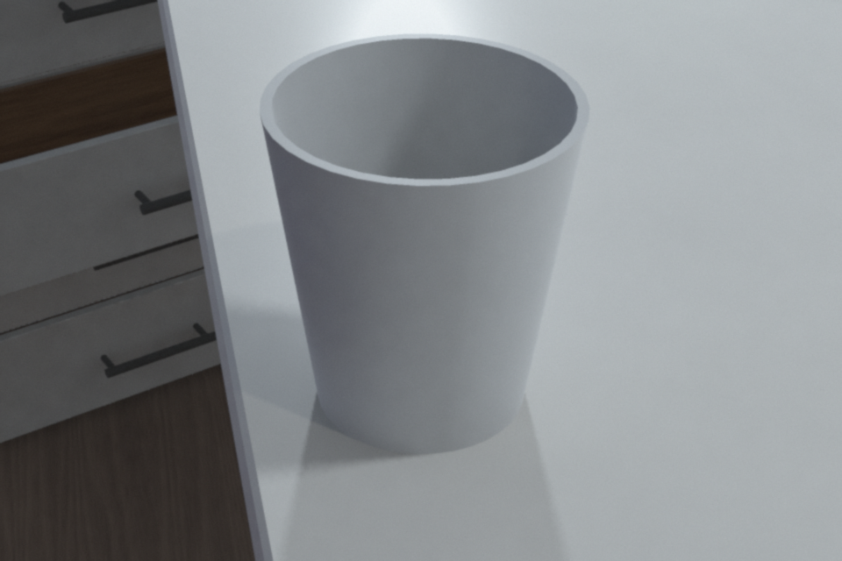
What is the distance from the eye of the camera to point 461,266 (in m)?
0.397

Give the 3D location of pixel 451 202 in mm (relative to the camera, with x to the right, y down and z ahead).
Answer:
(7, -18, 382)

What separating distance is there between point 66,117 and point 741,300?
1.321 meters

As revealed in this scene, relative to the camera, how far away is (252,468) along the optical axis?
0.435 metres

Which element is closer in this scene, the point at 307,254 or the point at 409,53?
the point at 307,254

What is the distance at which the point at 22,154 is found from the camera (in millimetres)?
1714

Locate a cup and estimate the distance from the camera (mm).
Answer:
(428,252), 392 mm

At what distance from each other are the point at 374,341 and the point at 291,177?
0.048m

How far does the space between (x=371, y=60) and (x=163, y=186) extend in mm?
1171

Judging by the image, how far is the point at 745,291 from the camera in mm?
507

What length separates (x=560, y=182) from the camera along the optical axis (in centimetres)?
40.0

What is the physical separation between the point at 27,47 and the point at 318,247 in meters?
1.270

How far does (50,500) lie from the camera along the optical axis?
5.728ft

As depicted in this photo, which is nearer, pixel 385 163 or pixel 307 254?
pixel 307 254

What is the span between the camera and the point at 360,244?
39.4 centimetres

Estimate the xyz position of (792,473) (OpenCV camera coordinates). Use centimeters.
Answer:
(9.9, 5.1, 43.4)

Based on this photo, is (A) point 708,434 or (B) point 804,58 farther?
(B) point 804,58

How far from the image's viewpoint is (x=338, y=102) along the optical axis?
44.5cm
